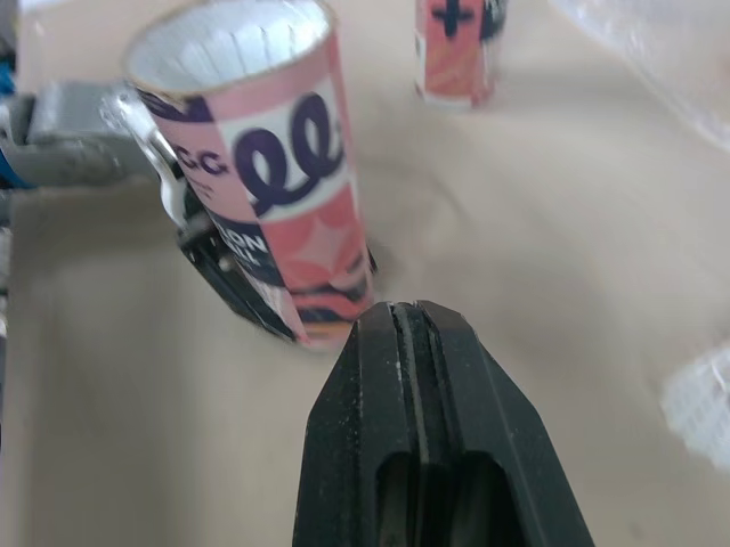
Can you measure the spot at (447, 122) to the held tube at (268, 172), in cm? 24.1 centimetres.
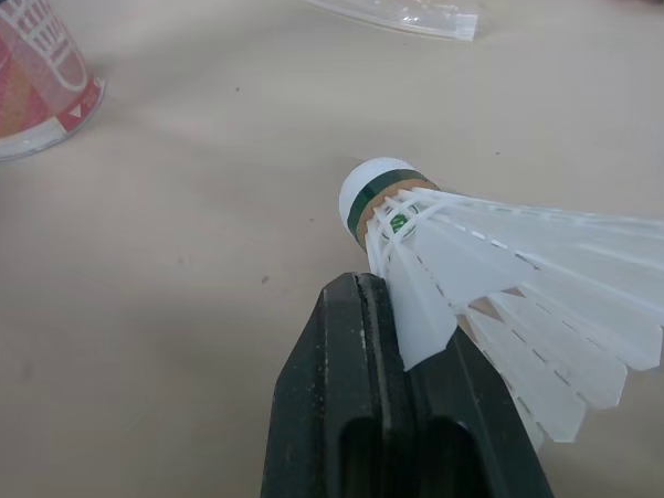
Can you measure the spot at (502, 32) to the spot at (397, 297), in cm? 16.4 centimetres.
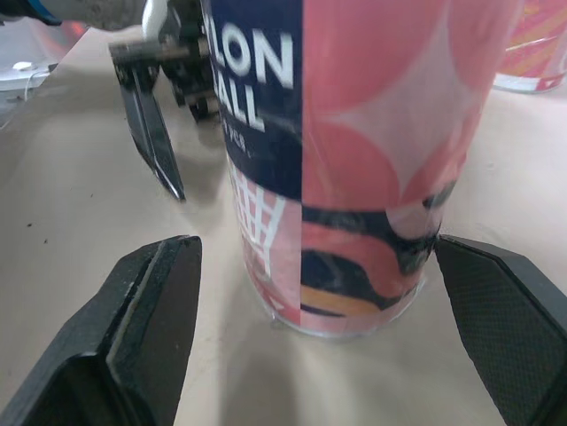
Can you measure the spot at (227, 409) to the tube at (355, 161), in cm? 7.7 centimetres.
